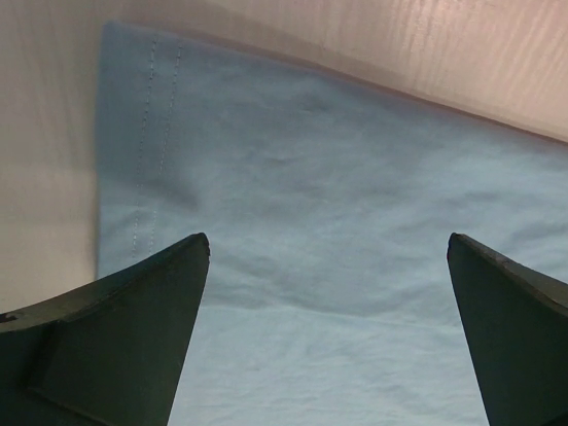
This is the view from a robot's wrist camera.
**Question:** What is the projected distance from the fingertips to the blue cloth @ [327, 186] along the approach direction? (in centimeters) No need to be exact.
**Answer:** The blue cloth @ [327, 186]: 3cm.

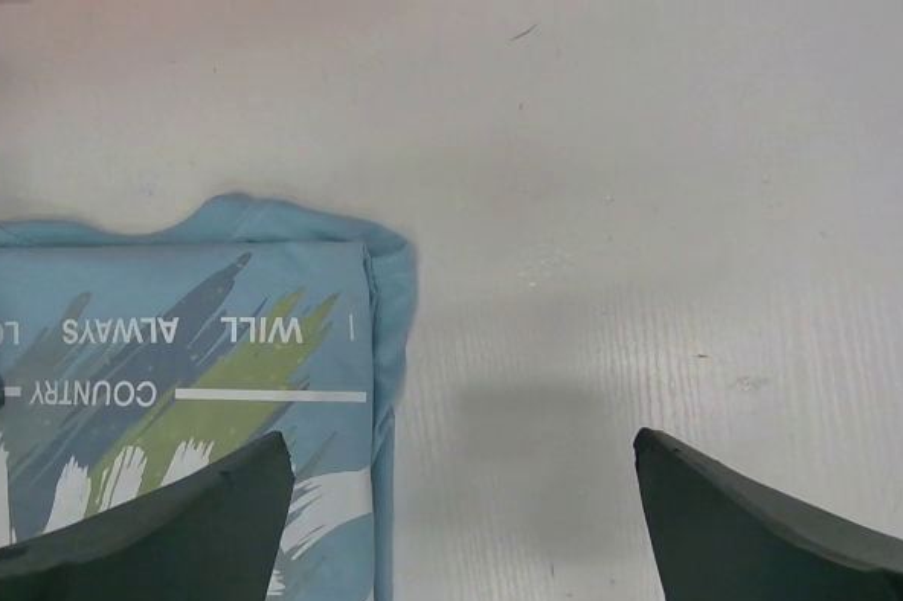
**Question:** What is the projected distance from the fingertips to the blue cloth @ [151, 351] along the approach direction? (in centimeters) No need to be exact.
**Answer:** The blue cloth @ [151, 351]: 11cm.

